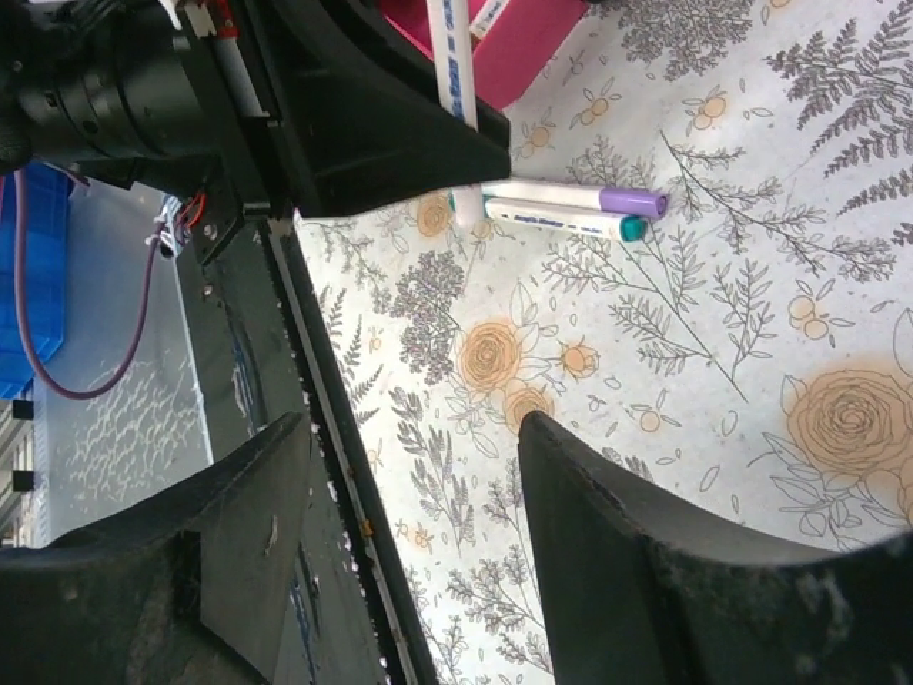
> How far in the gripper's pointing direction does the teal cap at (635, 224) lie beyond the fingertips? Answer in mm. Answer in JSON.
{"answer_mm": 153}
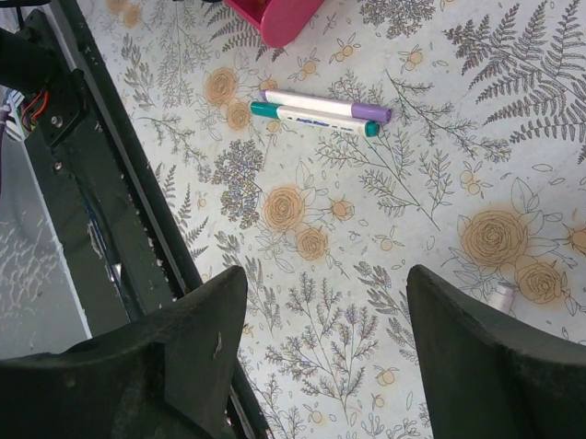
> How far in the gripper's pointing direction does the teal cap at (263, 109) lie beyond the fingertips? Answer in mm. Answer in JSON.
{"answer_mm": 227}
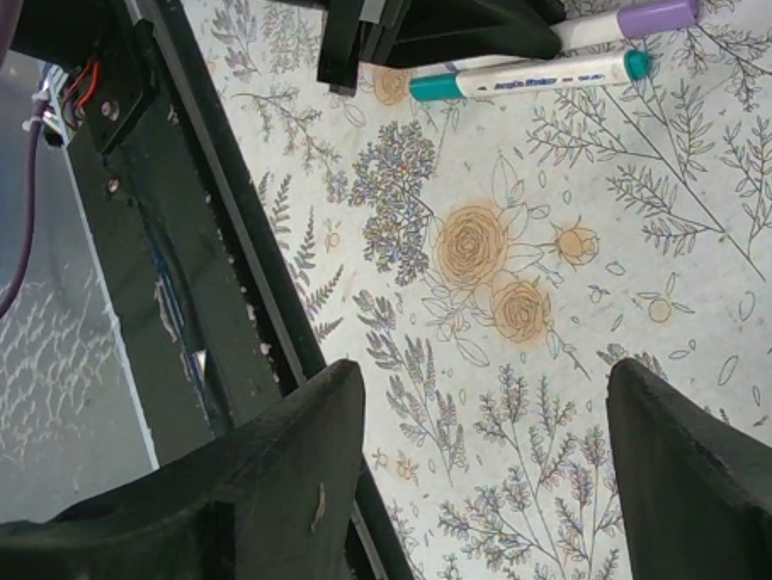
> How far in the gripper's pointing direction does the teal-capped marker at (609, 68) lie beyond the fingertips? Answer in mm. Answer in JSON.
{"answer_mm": 180}
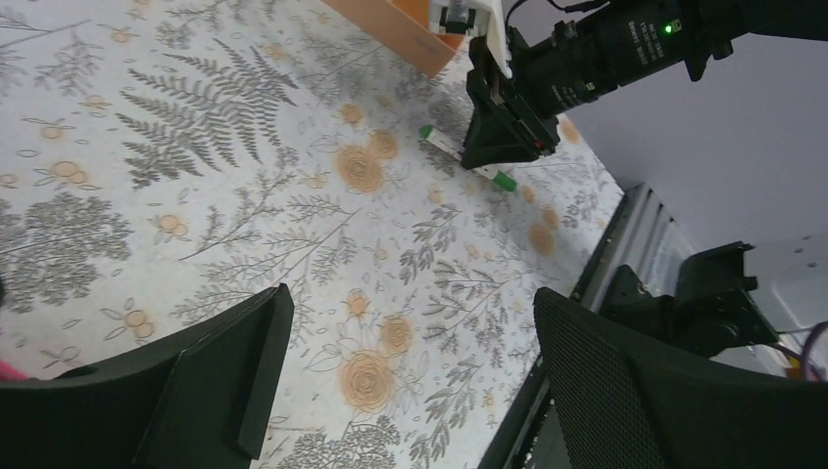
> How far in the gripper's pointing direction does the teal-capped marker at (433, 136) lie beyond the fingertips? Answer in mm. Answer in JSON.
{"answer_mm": 254}
